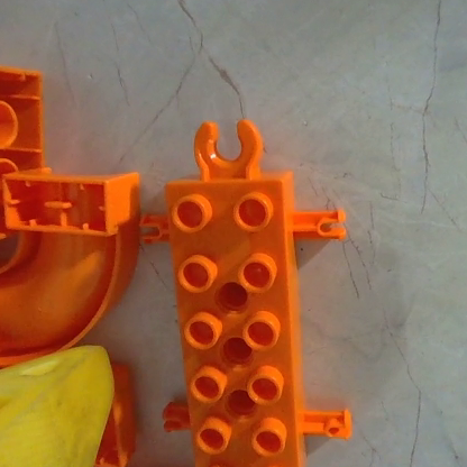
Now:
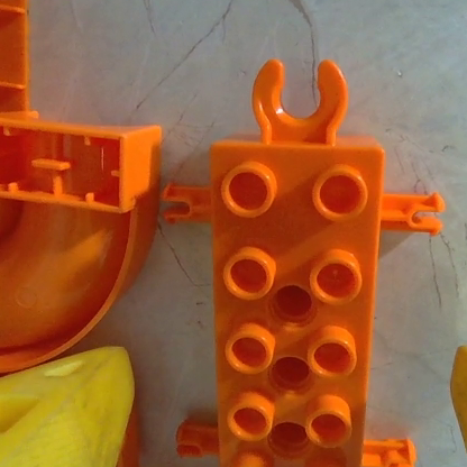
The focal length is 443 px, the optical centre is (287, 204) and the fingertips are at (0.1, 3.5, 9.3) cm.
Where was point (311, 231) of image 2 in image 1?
[238, 241]
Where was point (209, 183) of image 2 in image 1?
[167, 211]
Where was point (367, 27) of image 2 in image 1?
[279, 92]
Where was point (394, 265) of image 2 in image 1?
[319, 266]
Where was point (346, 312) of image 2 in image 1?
[270, 299]
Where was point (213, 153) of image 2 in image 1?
[167, 189]
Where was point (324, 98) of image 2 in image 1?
[243, 146]
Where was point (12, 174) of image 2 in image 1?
[32, 213]
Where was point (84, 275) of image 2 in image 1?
[85, 286]
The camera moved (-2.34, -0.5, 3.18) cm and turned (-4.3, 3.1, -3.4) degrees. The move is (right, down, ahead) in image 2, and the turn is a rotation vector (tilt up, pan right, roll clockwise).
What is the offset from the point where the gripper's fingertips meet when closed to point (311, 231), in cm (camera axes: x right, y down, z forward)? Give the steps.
Same point in image 1: (238, 241)
Lens distortion: small
Without the rotation = (238, 241) rotated by (4.3, -3.1, 3.4) degrees = (213, 204)
Parallax in x = 213 - 311 = -98 px
Pixels from centre = 213 - 287 = -74 px
Depth = (focal length * move right - pixels from centre * move ahead) / parallax = (443 * (-2.34) - (-74) * 3.18) / (-98) = (-1036.62 - (-235.32)) / (-98) = -801.3 / (-98) = 8.2 cm
Right of the camera = (x - centre x) * depth / focal length = (311 - 287) * 8.2 / 443 = 0.4 cm
Down from the camera = (y - centre y) * depth / focal length = (231 - 204) * 8.2 / 443 = 0.5 cm
Offset = (right, down, depth) - fingertips = (0.4, 0.5, 8.2) - (0.1, 3.5, 9.3) = (0.3, -3.0, -1.1) cm
Would closing now pinch that exact spot? no
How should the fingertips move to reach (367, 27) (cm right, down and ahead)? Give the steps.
Same point in image 1: (279, 92)
Lens distortion: small
Without the rotation = (279, 92) rotated by (4.3, -3.1, 3.4) degrees = (262, 55)
Parallax in x = 262 - 367 = -105 px
Pixels from centre = 262 - 287 = -25 px
Depth = (focal length * move right - pixels from centre * move ahead) / parallax = (443 * (-2.34) - (-25) * 3.18) / (-105) = (-1036.62 - (-79.5)) / (-105) = -957.12 / (-105) = 9.1 cm
Right of the camera = (x - centre x) * depth / focal length = (367 - 287) * 9.1 / 443 = 1.6 cm
Down from the camera = (y - centre y) * depth / focal length = (27 - 204) * 9.1 / 443 = -3.6 cm
Offset = (right, down, depth) - fingertips = (1.6, -3.6, 9.1) - (0.1, 3.5, 9.3) = (1.5, -7.1, -0.2) cm
Would closing now pinch that exact spot? no
